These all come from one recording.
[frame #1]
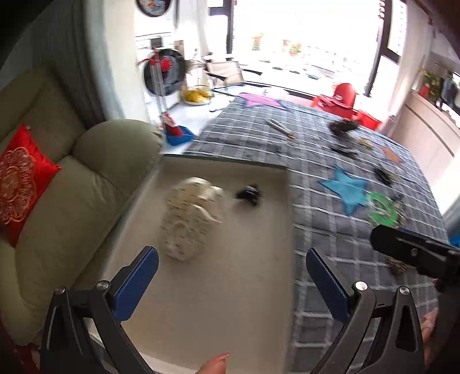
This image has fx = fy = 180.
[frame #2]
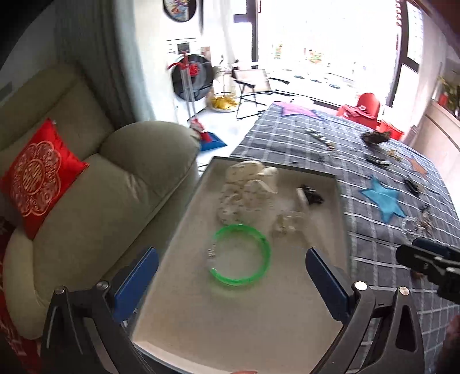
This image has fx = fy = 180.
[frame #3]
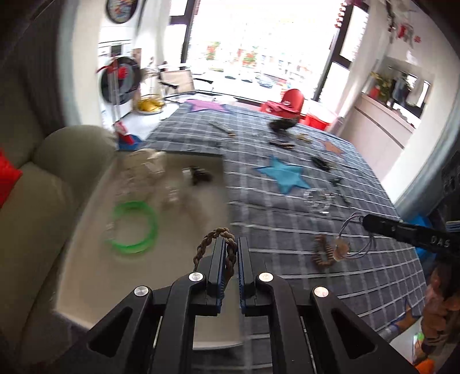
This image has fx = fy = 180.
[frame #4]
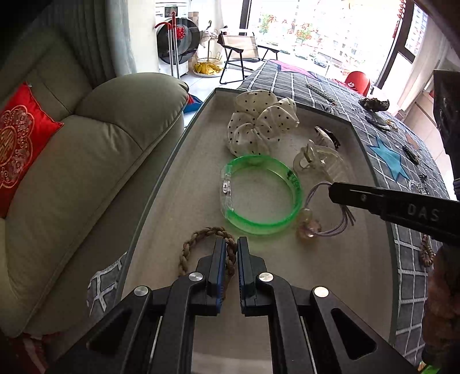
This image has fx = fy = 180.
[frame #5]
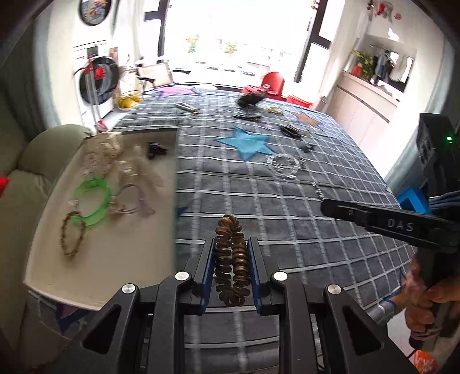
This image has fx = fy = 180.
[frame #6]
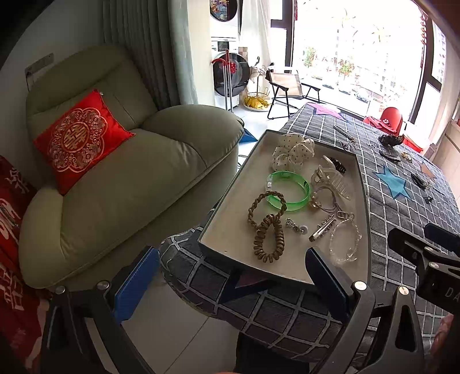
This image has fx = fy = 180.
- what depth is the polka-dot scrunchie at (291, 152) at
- 30 cm
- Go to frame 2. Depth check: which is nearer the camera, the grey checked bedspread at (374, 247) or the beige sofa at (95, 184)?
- The grey checked bedspread
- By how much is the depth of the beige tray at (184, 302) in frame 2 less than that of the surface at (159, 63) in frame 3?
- 129 cm
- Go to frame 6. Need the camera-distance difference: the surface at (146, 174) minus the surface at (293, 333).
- 33 cm
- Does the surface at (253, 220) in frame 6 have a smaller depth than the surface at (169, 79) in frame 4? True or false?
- True
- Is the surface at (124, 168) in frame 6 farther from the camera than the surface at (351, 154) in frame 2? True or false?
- True
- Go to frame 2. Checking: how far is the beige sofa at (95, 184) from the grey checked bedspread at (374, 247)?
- 69 cm
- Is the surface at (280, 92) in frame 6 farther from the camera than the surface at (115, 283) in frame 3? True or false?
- True
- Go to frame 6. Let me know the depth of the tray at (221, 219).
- 24 cm
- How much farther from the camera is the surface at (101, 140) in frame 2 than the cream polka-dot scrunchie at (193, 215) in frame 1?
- 48 cm
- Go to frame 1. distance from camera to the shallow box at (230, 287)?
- 18 cm
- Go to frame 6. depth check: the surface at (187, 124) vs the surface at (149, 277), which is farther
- The surface at (187, 124)
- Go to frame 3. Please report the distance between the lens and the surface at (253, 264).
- 9 cm
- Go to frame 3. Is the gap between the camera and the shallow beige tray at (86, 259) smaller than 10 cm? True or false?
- False
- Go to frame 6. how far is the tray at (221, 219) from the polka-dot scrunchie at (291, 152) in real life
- 17 cm
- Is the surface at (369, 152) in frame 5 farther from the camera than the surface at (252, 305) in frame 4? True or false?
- True
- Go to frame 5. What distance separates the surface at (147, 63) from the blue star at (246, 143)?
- 183 cm
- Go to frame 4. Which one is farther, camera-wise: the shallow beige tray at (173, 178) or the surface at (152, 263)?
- The shallow beige tray at (173, 178)
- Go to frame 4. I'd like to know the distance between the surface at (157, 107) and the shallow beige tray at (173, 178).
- 33 cm
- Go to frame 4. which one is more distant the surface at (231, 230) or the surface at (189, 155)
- The surface at (189, 155)
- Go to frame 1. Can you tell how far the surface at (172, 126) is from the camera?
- 117 cm
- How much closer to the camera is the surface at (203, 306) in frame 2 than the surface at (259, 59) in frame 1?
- 145 cm
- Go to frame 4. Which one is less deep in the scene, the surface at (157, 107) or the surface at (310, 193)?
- The surface at (310, 193)
